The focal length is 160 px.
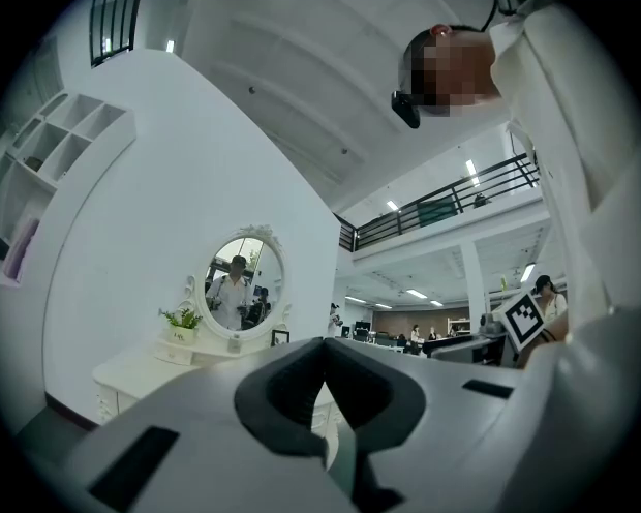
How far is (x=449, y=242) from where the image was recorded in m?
2.15

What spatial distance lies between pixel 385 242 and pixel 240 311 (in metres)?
2.99

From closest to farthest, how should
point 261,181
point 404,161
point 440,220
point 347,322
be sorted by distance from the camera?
point 261,181 < point 440,220 < point 404,161 < point 347,322

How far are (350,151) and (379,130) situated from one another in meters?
1.02

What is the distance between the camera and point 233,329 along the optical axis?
76.8cm

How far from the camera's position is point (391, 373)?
55mm

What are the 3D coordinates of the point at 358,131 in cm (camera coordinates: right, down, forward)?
(100.9, -336.4, 350.0)

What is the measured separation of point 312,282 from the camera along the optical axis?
1.17 metres

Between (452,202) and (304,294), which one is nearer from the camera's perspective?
(304,294)

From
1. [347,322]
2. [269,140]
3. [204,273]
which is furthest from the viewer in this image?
[347,322]

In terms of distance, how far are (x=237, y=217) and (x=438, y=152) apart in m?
5.00

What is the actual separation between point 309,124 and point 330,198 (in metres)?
2.61

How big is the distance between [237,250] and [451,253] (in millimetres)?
3213

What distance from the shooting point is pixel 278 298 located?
975 mm

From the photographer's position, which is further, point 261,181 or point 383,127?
point 383,127

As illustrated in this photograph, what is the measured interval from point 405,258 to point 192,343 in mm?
3136

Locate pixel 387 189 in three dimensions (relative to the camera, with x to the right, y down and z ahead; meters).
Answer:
(2.154, -2.171, 4.614)

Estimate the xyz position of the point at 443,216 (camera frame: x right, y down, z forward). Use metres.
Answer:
(2.359, -0.778, 2.512)

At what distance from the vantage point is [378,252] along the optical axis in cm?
321.2

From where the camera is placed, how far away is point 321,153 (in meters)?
4.29

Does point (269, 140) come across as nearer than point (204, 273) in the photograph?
No

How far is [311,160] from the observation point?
14.716 ft

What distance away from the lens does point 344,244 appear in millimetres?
3751
